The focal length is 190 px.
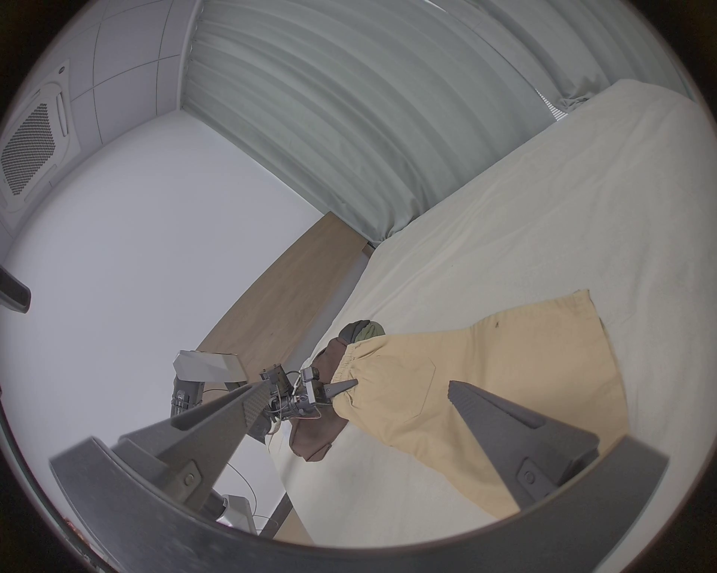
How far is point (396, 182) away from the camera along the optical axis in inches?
42.88

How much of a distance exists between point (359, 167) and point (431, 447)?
1353mm

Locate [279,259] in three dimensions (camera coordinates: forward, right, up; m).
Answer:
(1.128, -0.474, 0.168)

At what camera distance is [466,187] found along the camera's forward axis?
853mm

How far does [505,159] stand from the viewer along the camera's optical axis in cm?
66.8

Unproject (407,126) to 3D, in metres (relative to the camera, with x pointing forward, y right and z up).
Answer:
(0.832, 0.270, 0.860)

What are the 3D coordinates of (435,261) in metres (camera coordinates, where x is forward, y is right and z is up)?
(0.616, 0.261, 0.087)

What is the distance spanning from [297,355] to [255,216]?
95.3cm

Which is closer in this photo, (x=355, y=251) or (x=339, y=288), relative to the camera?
(x=339, y=288)

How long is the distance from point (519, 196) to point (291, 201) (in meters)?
1.417

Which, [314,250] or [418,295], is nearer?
[418,295]

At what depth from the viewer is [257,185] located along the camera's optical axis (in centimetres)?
126.5

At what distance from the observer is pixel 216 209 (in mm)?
1051

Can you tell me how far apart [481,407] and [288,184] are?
1686 mm

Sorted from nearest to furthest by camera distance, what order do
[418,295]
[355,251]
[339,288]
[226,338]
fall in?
[418,295], [226,338], [339,288], [355,251]

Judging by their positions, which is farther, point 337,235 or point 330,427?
point 337,235

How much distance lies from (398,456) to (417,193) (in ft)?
4.103

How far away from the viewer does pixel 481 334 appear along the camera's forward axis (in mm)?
275

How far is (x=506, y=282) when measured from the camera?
1.064 ft

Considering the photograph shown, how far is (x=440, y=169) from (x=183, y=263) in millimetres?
1550

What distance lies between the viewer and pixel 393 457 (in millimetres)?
264

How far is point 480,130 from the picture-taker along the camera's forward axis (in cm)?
69.3

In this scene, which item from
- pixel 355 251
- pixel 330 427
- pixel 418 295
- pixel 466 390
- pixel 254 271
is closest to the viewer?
pixel 466 390
